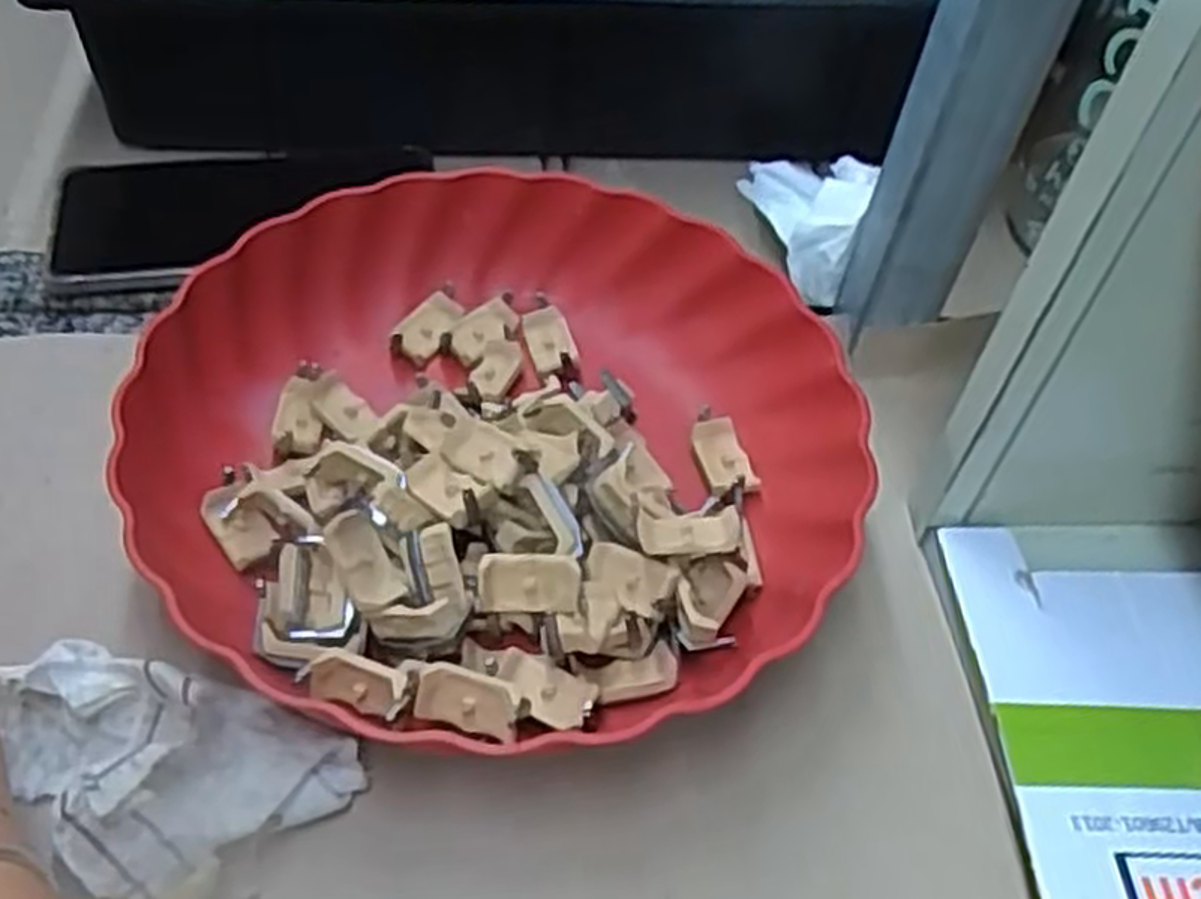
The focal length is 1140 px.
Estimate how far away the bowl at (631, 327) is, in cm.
40.0
